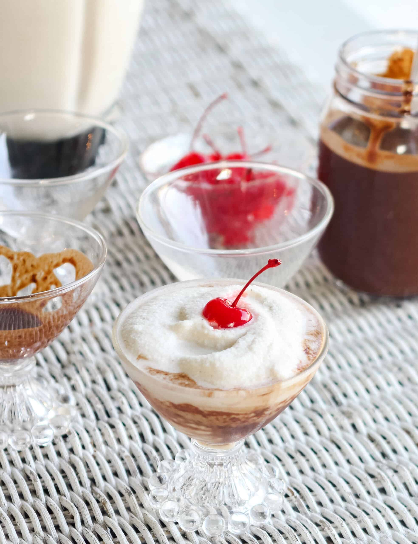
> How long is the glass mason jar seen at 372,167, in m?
roughly 0.138 meters
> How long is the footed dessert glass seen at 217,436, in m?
roughly 0.106 meters
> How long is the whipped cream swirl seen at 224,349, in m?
roughly 0.080 meters
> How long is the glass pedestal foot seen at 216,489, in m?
roughly 0.057 meters
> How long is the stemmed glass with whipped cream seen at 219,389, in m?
roughly 0.102 meters
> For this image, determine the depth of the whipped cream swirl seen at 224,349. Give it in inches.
roughly 17.0 inches
